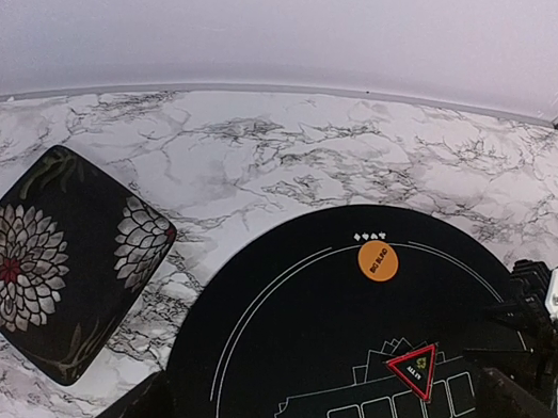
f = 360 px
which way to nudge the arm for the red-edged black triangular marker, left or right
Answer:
right
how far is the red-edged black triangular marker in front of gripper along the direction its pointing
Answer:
about 18.5cm
